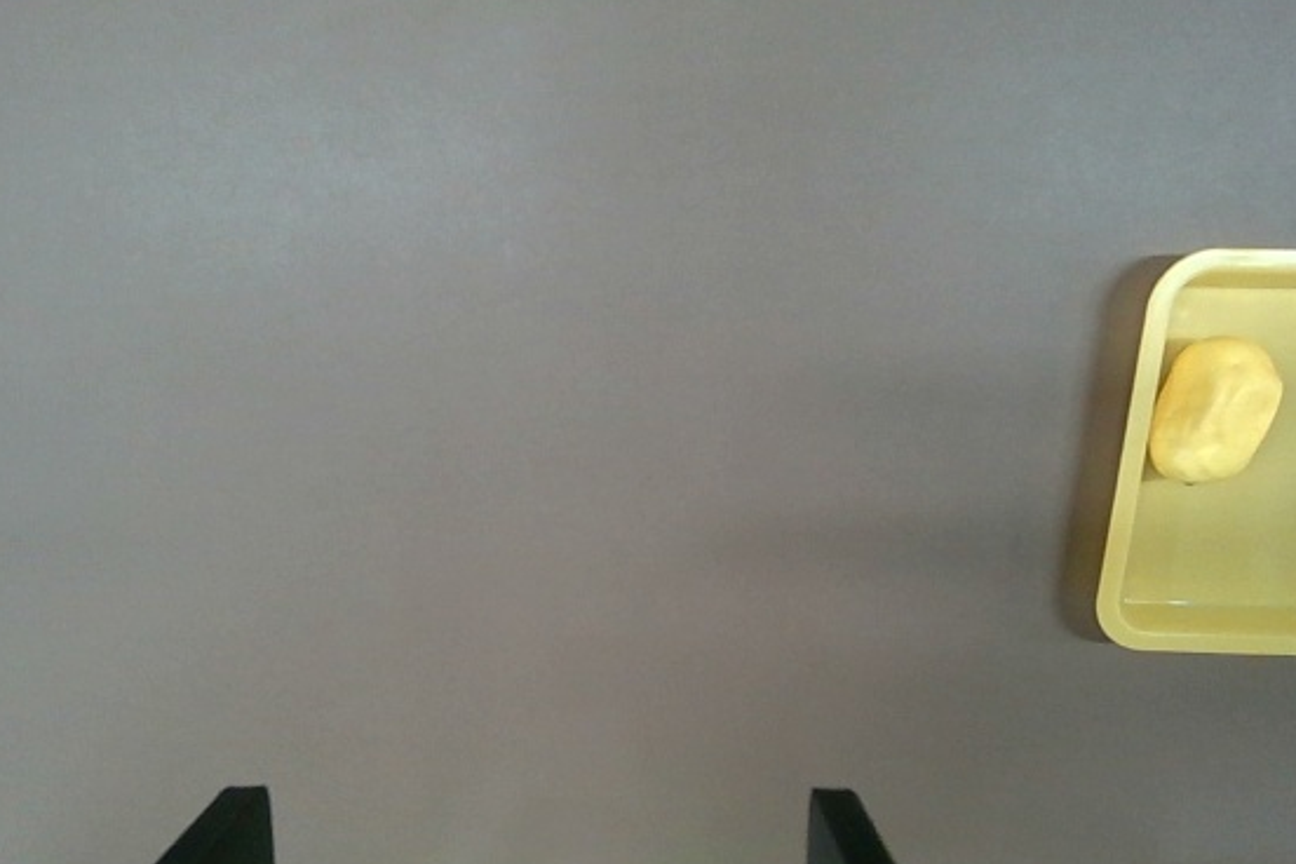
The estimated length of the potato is 3.5 in.
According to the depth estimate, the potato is 20.8 in from the camera.
